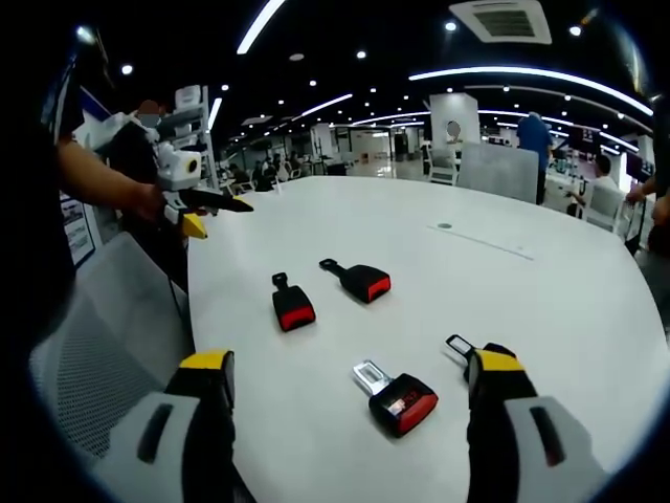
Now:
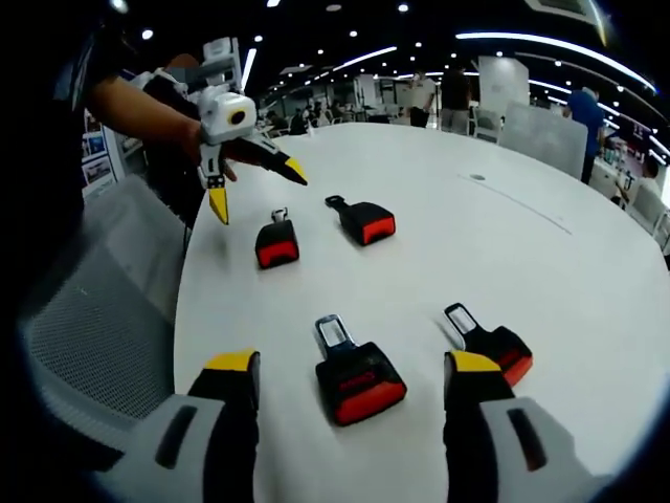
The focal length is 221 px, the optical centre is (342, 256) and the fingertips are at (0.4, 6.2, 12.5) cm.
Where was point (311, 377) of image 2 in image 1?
[365, 410]
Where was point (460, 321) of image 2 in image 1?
[459, 347]
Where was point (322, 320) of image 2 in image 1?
[357, 365]
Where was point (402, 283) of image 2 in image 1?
[408, 328]
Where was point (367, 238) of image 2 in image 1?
[371, 296]
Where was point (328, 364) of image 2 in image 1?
[376, 396]
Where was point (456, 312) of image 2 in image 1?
[455, 341]
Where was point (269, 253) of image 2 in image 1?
[290, 318]
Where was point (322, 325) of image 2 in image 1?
[359, 369]
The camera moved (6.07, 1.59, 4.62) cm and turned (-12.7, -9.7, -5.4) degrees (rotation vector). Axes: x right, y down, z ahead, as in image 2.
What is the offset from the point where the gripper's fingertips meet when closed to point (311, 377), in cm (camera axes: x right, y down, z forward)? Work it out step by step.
In image 1: (365, 410)
Lens distortion: noticeable, but triangulation still works here
Without the rotation = (365, 410) rotated by (12.7, 9.7, 5.4) degrees = (388, 352)
Disparity in x = 388 − 311 = 77 px
Pixels from centre = 388 − 342 = 46 px
Depth = (focal length × move right − pixels from centre × move ahead) / disparity = (221 × 6.07 − 46 × 4.62) / 77 = (1341.47 − 212.52) / 77 = 1128.95 / 77 = 14.7 cm
Right of the camera ≈ -2.3 cm
Down from the camera ≈ 9.1 cm
Offset = (right, down, depth) − fingertips = (-2.3, 9.1, 14.7) − (0.4, 6.2, 12.5) = (-2.7, 2.9, 2.2) cm
If I closed now, would that point be between the fingertips? no
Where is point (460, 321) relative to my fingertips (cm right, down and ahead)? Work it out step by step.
In image 1: (459, 347)
Lens distortion: too large to triangulate
Depth by eye ≈ 15.2 cm
Right of the camera ≈ 9.3 cm
Down from the camera ≈ 5.1 cm
Offset = (right, down, depth) − fingertips = (9.3, 5.1, 15.2) − (0.4, 6.2, 12.5) = (8.9, -1.1, 2.7) cm
If I closed now, would that point be between the fingertips? no
